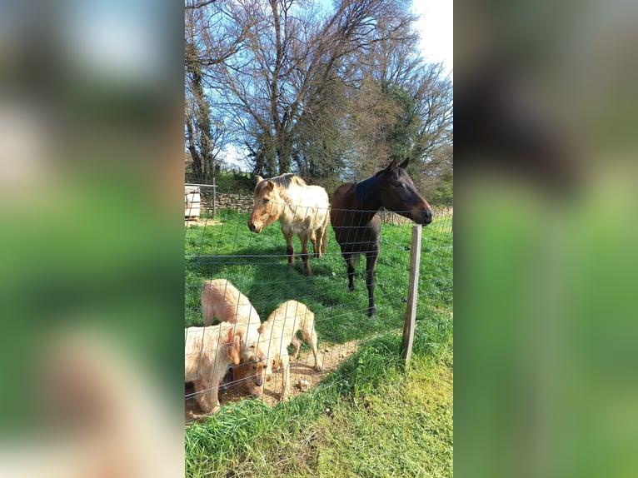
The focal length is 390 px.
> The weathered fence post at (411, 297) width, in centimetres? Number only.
9
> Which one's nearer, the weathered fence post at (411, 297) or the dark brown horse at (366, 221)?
weathered fence post
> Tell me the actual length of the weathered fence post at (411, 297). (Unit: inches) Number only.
49
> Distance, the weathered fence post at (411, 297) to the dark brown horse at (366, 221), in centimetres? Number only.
148
